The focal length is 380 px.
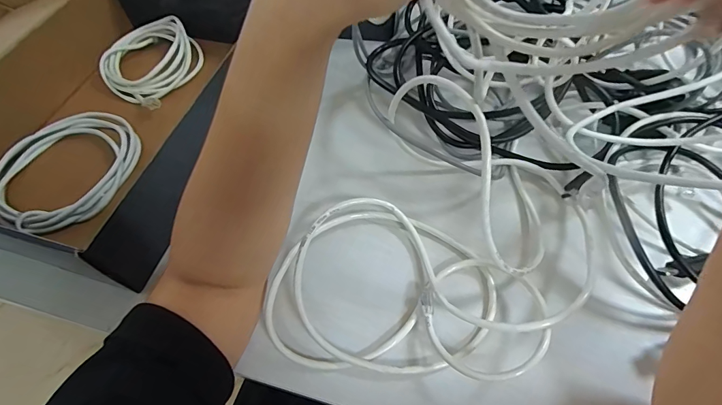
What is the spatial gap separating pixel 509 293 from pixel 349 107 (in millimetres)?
262

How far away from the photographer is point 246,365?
0.279m

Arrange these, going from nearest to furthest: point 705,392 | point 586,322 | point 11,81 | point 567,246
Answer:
point 705,392, point 586,322, point 567,246, point 11,81

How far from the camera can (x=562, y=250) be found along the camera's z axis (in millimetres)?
328

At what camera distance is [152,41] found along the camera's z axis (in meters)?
0.508

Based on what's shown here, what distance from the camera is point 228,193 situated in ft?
0.718

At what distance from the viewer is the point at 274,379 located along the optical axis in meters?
0.276

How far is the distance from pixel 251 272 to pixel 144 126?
0.953 ft

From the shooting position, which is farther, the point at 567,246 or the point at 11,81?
the point at 11,81

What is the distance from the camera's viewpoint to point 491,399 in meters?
0.271

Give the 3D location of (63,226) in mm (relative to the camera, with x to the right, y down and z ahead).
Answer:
(-281, 23, 357)

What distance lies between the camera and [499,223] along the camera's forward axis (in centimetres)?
34.9

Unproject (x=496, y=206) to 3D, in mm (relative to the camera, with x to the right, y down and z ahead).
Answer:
(126, 4, 359)

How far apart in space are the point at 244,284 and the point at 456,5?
215 millimetres

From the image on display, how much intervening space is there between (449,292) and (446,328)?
0.093 ft

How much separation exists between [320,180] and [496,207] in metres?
0.170

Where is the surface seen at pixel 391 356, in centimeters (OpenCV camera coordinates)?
(2.3, 11.6, 28.6)

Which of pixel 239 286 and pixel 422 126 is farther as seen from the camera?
pixel 422 126

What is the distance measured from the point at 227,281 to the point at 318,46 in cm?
17.4

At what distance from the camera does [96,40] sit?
0.505 m

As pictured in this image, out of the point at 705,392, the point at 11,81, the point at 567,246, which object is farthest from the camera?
the point at 11,81

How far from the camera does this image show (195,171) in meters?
0.226

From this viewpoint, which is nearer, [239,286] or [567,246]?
[239,286]
